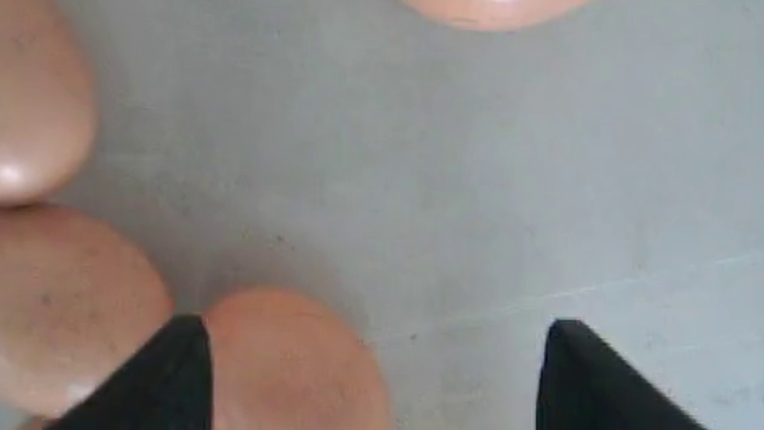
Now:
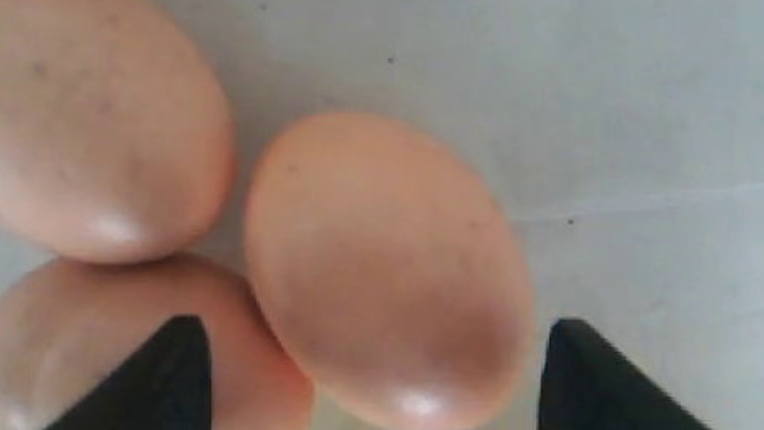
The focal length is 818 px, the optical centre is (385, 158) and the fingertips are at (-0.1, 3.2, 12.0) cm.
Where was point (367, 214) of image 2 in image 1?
[275, 365]
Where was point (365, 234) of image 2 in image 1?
[274, 378]
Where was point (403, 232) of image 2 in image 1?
[300, 374]
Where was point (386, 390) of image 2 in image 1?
out of view
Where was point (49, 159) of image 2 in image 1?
[53, 357]
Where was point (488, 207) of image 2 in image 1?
[354, 346]
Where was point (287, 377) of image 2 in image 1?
out of view
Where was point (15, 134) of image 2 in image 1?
[30, 344]
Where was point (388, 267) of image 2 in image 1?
[292, 399]
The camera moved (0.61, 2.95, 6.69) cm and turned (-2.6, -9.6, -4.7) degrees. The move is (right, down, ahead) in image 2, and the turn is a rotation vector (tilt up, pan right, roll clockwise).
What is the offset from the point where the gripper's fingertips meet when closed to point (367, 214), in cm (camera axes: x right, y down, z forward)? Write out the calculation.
In image 1: (275, 365)
Lens distortion: small
With the camera's turn undone = (275, 365) rotated by (2.6, 9.6, 4.7) degrees = (398, 320)
Disparity in y = 320 - 214 = 106 px
Pixels from centre = 320 - 158 = 162 px
Depth = (focal length × move down - pixels from centre × move ahead) / disparity = (818 × 2.95 - 162 × 6.69) / 106 = (2413.1 - 1083.78) / 106 = 1329.32 / 106 = 12.5 cm
Right of the camera = (x - centre x) × depth / focal length = (367 - 385) × 12.5 / 818 = -0.3 cm
Down from the camera = (y - centre y) × depth / focal length = (214 - 158) × 12.5 / 818 = 0.9 cm
From the fingertips = (right, down, depth) - fingertips = (-0.3, 0.9, 12.5) - (-0.1, 3.2, 12.0) = (-0.2, -2.3, 0.5) cm
Would the fingertips close on that exact spot? no
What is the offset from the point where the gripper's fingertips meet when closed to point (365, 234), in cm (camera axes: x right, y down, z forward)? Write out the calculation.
In image 1: (274, 378)
Lens distortion: small
With the camera's turn undone = (274, 378) rotated by (2.6, 9.6, 4.7) degrees = (396, 333)
Disparity in y = 333 - 234 = 99 px
Pixels from centre = 333 - 158 = 175 px
Depth = (focal length × move down - pixels from centre × move ahead) / disparity = (818 × 2.95 - 175 × 6.69) / 99 = (2413.1 - 1170.75) / 99 = 1242.35 / 99 = 12.5 cm
Right of the camera = (x - centre x) × depth / focal length = (365 - 385) × 12.5 / 818 = -0.3 cm
Down from the camera = (y - centre y) × depth / focal length = (234 - 158) × 12.5 / 818 = 1.2 cm
From the fingertips = (right, down, depth) - fingertips = (-0.3, 1.2, 12.5) - (-0.1, 3.2, 12.0) = (-0.2, -2.0, 0.5) cm
Would the fingertips close on that exact spot? maybe
